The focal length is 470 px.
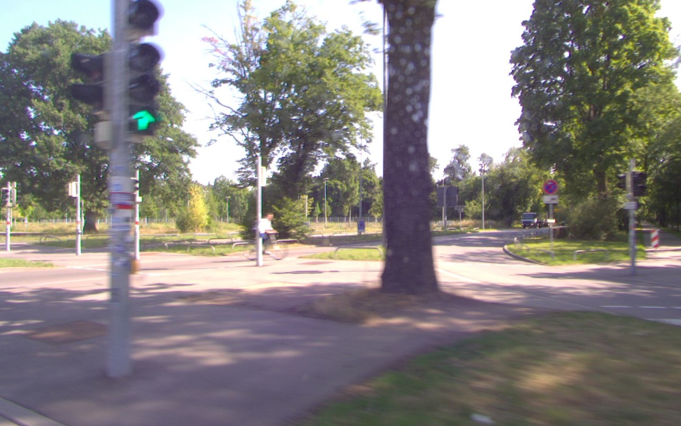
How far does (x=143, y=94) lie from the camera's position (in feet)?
14.2

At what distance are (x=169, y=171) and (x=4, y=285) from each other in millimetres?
36339

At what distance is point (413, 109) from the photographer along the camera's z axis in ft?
25.1

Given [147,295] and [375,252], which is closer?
[147,295]

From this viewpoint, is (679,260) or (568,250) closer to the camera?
(679,260)

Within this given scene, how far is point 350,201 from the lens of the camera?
192 feet

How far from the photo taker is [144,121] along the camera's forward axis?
437 centimetres

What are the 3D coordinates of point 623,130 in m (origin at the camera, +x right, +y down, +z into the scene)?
(18.73, -5.28, 29.77)

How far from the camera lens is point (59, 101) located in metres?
42.4

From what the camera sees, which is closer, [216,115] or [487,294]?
[487,294]

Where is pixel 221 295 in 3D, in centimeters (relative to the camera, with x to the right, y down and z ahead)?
(-224, 150, 906)

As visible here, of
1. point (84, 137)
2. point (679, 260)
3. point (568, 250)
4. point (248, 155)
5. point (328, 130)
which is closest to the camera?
point (679, 260)

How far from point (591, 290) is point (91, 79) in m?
10.6

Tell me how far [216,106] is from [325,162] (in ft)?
24.2

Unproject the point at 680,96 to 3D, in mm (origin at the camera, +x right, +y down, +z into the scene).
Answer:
(17615, -5814, 23006)

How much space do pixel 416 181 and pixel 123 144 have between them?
170 ft

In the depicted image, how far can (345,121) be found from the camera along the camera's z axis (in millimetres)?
25438

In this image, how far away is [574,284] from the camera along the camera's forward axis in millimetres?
11574

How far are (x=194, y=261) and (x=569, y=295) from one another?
13231mm

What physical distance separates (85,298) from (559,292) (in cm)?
951

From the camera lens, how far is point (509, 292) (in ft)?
31.5

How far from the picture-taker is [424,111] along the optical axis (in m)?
7.76

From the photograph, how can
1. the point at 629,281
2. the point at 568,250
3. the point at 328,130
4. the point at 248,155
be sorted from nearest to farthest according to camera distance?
the point at 629,281
the point at 568,250
the point at 328,130
the point at 248,155
